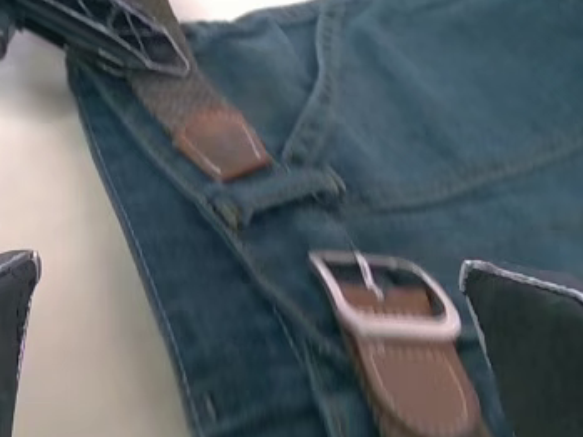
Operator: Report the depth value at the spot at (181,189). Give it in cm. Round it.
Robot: Roughly 24cm.
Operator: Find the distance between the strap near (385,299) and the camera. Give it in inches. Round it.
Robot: I'd estimate 8in.
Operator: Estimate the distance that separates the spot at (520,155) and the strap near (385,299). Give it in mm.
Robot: Roughly 115mm.
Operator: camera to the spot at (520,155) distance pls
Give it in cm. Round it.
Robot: Roughly 29cm from the viewpoint.
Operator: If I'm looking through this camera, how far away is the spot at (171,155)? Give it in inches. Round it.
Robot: It's 10in away.
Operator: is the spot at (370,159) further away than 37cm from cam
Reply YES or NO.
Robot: NO
